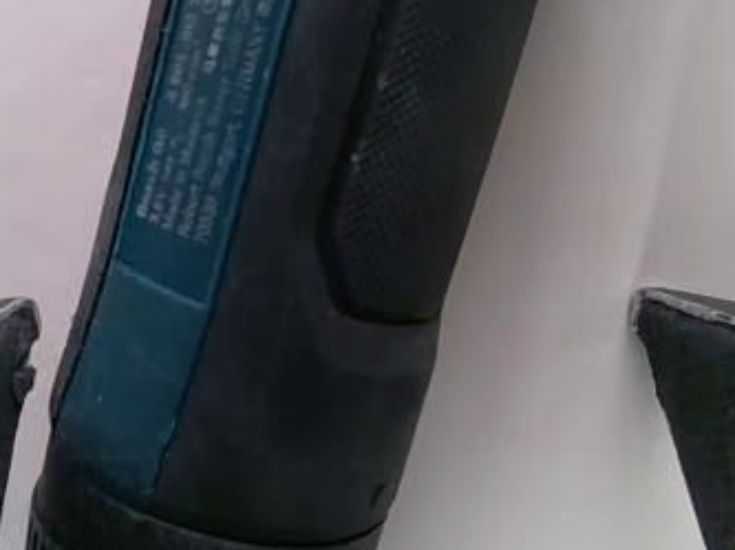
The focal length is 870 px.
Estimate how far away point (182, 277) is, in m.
0.082
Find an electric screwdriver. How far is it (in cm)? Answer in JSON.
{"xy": [325, 186], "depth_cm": 7.8}
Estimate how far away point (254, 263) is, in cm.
7.9
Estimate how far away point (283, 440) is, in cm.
8.4
